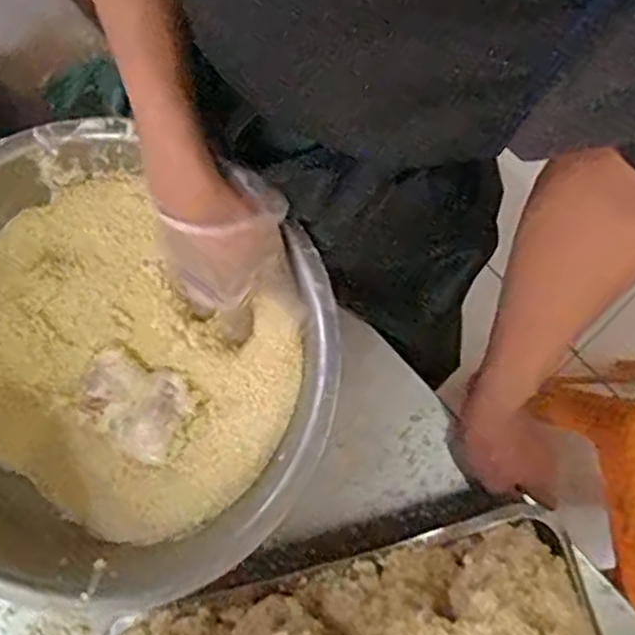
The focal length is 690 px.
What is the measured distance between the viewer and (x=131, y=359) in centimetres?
56.3

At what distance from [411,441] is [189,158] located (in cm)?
33.0

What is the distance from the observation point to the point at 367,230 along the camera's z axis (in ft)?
1.692

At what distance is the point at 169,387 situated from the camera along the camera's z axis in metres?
0.559

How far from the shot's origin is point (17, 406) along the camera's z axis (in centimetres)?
57.2

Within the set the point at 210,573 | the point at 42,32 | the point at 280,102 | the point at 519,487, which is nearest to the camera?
the point at 280,102

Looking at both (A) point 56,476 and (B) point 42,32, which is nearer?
(A) point 56,476

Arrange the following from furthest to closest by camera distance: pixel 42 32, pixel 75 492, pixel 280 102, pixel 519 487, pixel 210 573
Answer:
pixel 42 32, pixel 519 487, pixel 75 492, pixel 210 573, pixel 280 102

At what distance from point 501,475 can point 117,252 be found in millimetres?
375

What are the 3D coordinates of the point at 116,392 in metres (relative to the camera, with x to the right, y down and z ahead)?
(-0.167, 0.060, 0.565)

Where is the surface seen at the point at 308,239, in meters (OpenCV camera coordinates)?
(-0.008, -0.059, 0.511)

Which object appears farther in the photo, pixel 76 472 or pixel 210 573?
pixel 76 472

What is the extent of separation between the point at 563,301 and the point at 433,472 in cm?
22.0

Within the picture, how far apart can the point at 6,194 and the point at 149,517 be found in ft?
0.912

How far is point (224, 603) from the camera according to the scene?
56.3 centimetres

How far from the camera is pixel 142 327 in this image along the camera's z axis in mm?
564

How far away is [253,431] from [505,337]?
207mm

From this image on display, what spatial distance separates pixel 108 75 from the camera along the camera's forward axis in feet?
2.002

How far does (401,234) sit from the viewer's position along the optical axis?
0.533 m

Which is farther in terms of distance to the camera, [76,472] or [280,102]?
[76,472]

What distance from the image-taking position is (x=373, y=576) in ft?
1.873

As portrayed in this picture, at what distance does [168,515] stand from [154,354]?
0.121 metres

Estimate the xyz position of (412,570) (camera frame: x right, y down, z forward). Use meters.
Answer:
(0.066, 0.185, 0.571)
